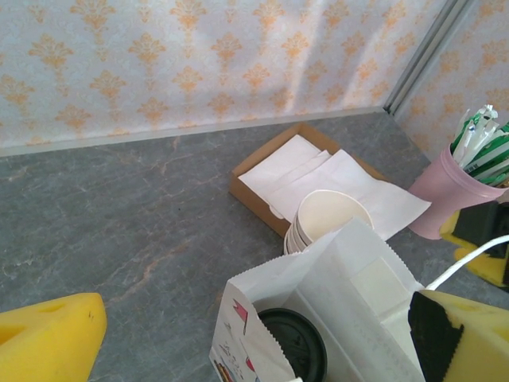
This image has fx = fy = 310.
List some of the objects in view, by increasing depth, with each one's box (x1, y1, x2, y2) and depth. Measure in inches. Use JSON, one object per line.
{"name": "white paper bag", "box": [210, 220, 424, 382], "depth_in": 10.6}
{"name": "black cup lid", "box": [258, 308, 327, 382], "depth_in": 11.3}
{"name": "white paper cup", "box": [289, 224, 309, 251], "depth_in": 13.7}
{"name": "white paper cup", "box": [287, 229, 301, 253], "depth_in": 14.6}
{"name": "white paper cup", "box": [295, 190, 373, 244], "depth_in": 14.8}
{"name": "white napkin", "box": [266, 150, 430, 240], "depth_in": 20.2}
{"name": "brown cardboard box", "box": [230, 123, 386, 237], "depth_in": 21.2}
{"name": "white napkin", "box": [262, 150, 332, 195], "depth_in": 23.7}
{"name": "white napkin", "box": [239, 134, 321, 201], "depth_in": 24.9}

